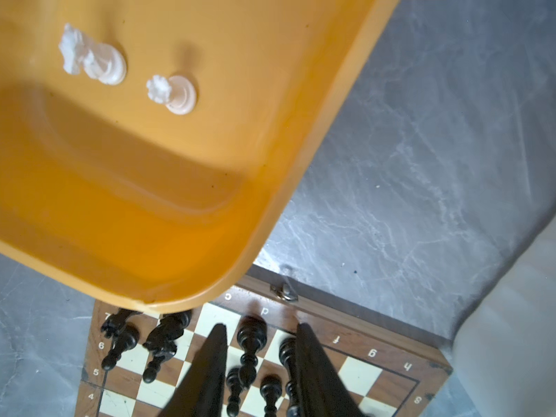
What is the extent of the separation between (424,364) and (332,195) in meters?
0.12

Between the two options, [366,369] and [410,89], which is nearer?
[410,89]

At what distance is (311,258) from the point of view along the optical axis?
0.16 meters

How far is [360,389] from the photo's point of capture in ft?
0.56

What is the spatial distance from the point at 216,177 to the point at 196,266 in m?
0.06

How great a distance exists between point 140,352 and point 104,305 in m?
0.04

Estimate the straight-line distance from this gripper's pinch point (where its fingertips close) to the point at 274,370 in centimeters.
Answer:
9.3

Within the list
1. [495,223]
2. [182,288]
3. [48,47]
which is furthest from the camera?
[495,223]

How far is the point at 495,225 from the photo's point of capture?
6.05 inches

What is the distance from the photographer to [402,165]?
0.14 metres

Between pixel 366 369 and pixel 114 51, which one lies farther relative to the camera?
pixel 366 369

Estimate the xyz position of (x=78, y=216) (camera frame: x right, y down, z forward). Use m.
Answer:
(-0.099, 0.004, 0.109)

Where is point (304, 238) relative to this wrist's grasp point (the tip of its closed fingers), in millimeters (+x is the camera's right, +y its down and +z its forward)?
(25, -30, 60)

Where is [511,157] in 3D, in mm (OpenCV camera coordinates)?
(131, -27, 142)

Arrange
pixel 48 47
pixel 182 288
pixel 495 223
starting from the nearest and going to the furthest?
pixel 182 288 → pixel 48 47 → pixel 495 223

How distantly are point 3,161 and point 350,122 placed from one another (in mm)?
181

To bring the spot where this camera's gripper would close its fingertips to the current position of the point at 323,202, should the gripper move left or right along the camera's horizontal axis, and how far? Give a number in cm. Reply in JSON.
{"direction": "right", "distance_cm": 3.6}

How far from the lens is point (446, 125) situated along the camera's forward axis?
0.447 ft

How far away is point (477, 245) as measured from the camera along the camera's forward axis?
158 millimetres

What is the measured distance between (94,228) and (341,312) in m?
0.16

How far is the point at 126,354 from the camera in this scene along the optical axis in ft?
0.54

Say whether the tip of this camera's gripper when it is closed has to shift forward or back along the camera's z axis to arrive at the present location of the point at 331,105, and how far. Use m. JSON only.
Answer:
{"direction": "back", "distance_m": 0.025}

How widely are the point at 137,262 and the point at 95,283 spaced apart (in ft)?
0.06

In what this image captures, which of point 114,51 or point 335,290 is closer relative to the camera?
point 114,51

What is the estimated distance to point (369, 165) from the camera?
5.59 inches

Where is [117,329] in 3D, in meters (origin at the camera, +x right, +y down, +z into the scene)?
(-0.089, 0.063, 0.125)

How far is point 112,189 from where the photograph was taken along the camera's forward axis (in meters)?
0.13
